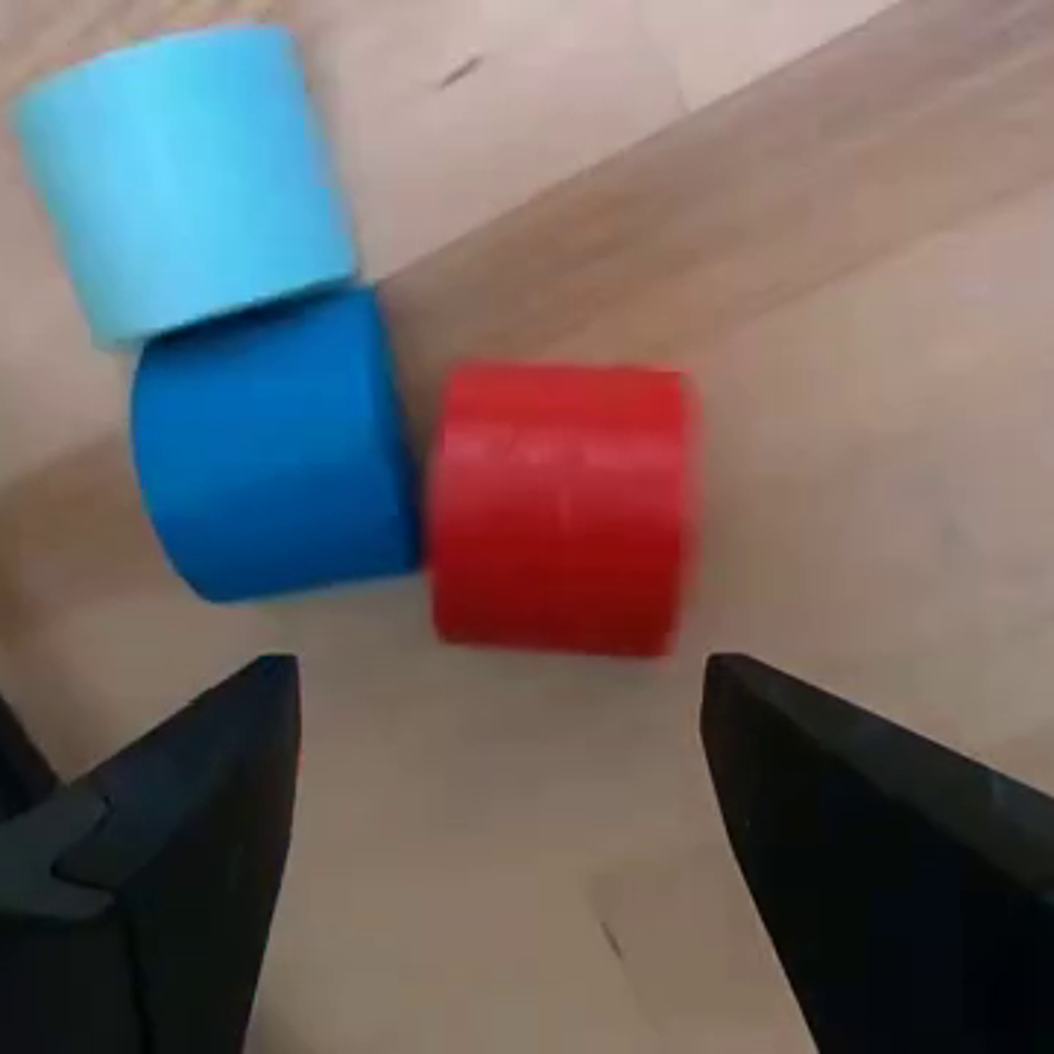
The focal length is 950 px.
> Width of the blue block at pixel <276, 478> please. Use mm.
32
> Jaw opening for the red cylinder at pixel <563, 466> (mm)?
30
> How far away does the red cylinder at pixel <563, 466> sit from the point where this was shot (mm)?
105
